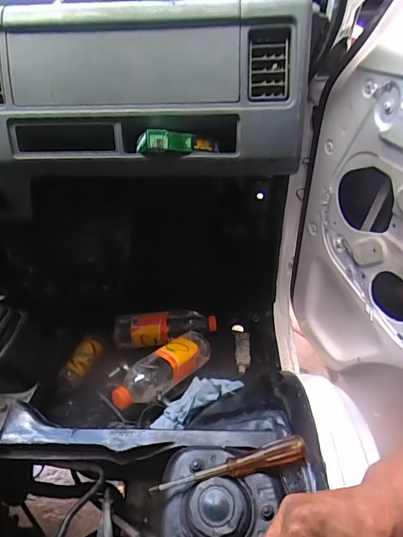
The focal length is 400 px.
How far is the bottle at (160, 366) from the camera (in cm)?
85.4
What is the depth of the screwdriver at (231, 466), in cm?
51.6
